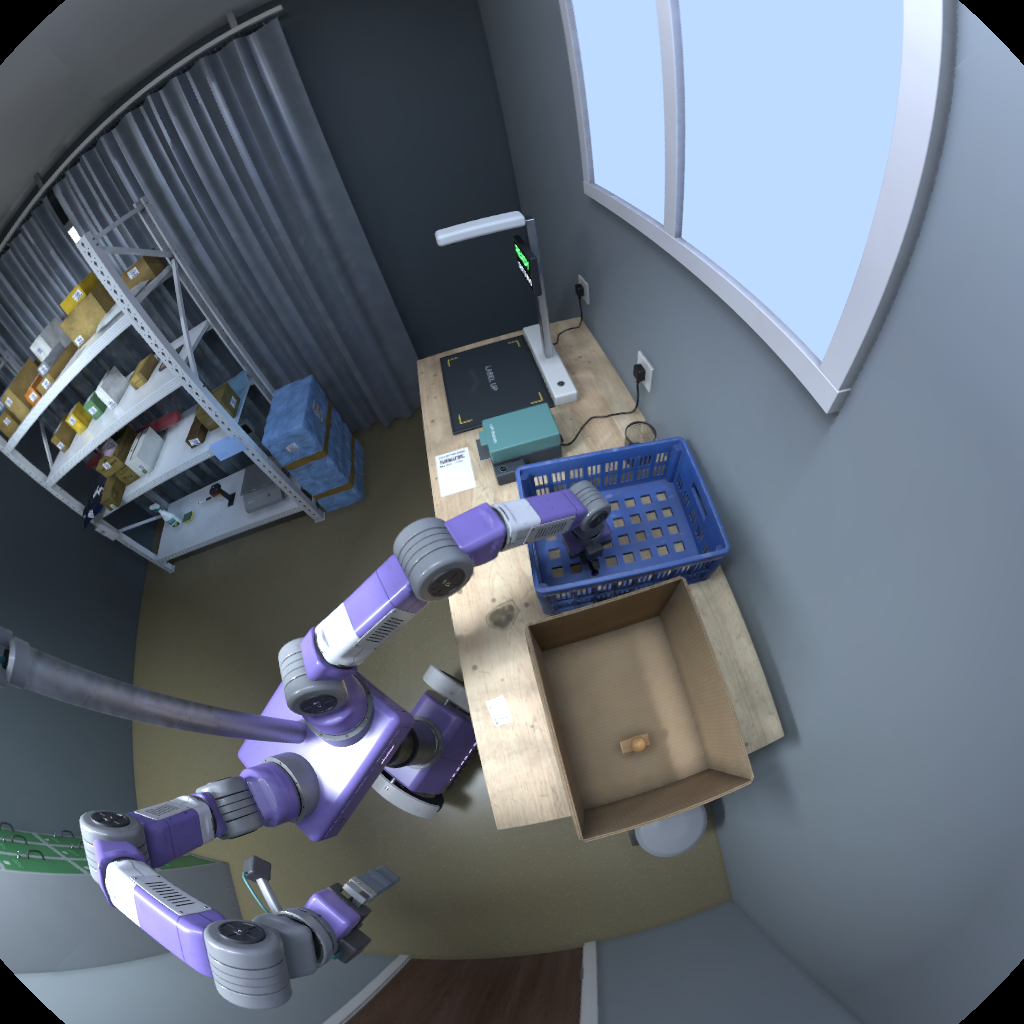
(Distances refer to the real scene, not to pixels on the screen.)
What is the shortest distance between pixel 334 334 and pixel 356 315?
16.0 cm

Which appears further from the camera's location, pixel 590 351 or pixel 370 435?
pixel 370 435

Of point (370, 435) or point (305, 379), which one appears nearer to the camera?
point (305, 379)

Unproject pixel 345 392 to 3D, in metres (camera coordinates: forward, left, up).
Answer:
(2.276, 1.011, 0.725)

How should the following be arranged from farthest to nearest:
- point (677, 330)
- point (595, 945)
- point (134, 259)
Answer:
point (134, 259)
point (595, 945)
point (677, 330)

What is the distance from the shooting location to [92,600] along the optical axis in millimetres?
1758

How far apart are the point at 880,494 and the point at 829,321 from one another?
0.21m

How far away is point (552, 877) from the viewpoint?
3.952 ft

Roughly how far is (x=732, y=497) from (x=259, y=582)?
8.118 ft

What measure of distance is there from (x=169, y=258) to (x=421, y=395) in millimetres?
1478

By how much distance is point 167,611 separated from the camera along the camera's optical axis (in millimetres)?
2162

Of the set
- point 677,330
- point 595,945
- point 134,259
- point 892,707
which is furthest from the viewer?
point 134,259

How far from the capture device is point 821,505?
47.9 cm

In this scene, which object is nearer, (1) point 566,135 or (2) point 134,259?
(1) point 566,135

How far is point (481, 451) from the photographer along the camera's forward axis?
1.09 meters

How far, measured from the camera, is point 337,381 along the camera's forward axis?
2.19 meters

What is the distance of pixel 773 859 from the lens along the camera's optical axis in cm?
68.4

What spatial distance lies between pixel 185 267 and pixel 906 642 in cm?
252.4

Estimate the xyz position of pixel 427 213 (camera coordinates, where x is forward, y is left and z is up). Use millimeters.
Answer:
(1619, 417, 1472)

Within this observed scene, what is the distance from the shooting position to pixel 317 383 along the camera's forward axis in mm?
1974

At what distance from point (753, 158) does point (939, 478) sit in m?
0.44

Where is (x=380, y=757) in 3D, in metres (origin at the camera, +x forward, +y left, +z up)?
(0.698, 0.266, -0.497)

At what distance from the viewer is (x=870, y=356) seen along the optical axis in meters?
0.31
